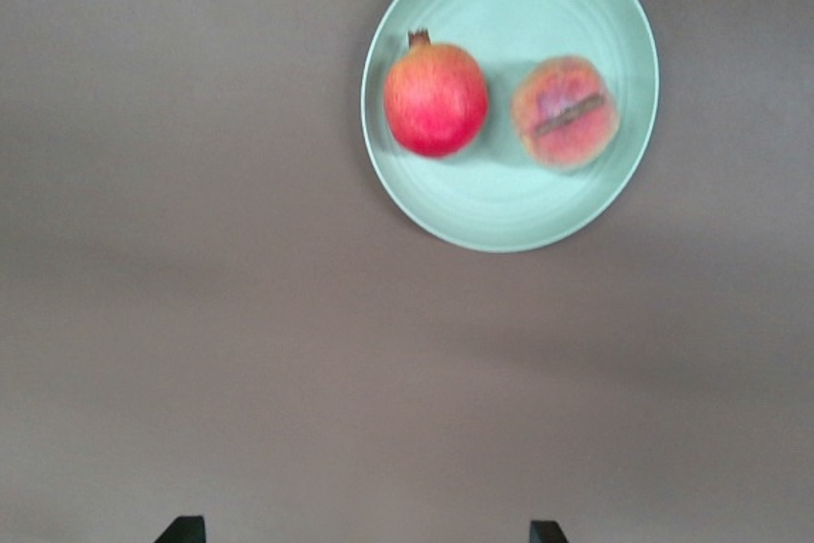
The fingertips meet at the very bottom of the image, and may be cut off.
[request] In the left-right direction, how far is the green plate at (x=490, y=216) from the fingers? Round it.
[reply] 3 inches to the right.
[request] Estimate how much forward motion is left before the fingertips come level with the green plate at (x=490, y=216). Round it.
[reply] 13 inches.
